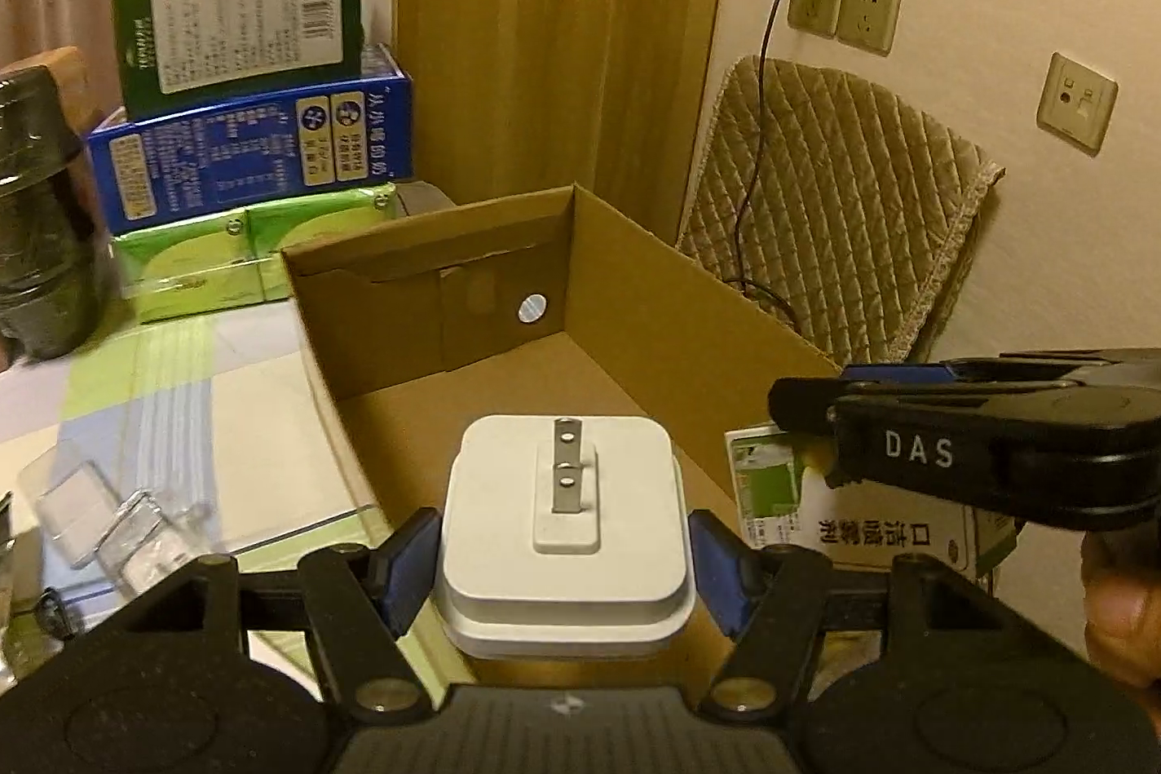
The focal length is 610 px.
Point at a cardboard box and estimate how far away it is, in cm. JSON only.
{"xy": [259, 17], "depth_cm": 36.1}
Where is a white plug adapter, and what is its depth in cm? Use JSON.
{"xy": [567, 555], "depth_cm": 12.9}
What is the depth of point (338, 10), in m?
0.384
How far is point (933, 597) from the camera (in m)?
0.079
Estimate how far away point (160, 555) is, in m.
0.280
